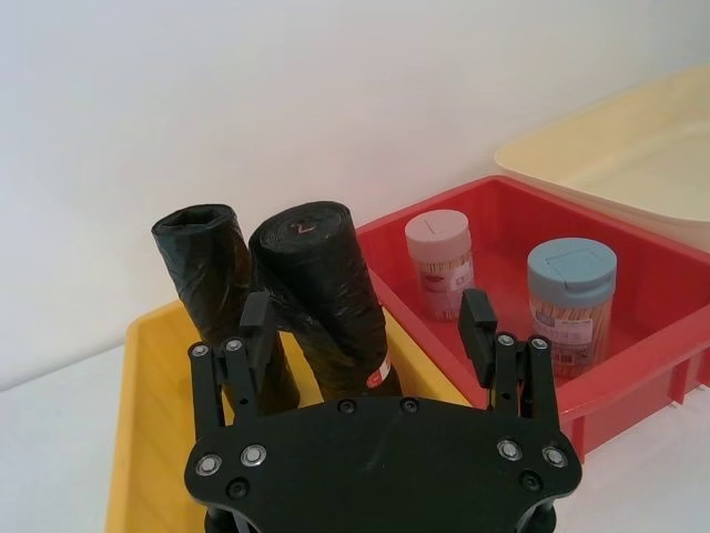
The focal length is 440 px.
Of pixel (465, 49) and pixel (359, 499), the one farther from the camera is pixel (465, 49).
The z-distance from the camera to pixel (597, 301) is 25.4 centimeters.
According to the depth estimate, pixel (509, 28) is 46.7 centimeters from the camera.
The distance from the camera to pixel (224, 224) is 24.1 centimeters.
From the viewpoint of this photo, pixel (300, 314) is 20.7 centimeters away.
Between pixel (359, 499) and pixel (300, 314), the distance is 11.9 centimeters.
